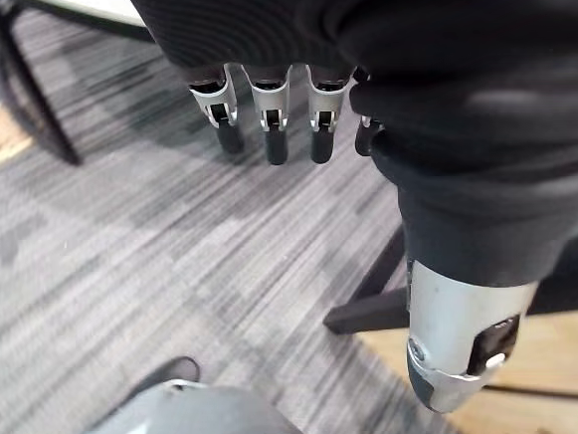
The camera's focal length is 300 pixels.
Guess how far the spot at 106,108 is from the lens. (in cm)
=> 69.1 centimeters.
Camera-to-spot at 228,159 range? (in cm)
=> 72.1 centimeters.
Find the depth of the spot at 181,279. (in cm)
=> 59.0 centimeters.
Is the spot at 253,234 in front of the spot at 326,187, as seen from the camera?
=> Yes.
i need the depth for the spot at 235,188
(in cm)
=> 69.7 centimeters.
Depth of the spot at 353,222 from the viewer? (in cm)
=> 73.7 centimeters.
